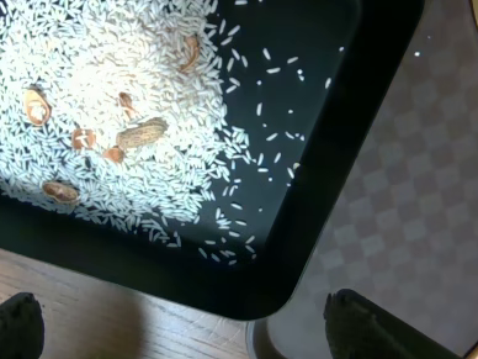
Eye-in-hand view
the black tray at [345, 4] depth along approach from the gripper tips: 0.15 meters
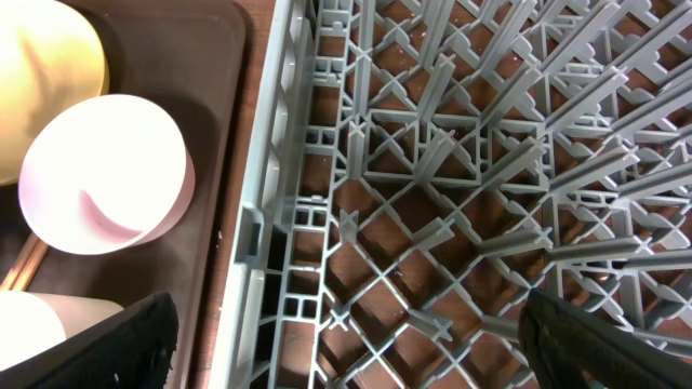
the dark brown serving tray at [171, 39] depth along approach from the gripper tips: 0.29 meters
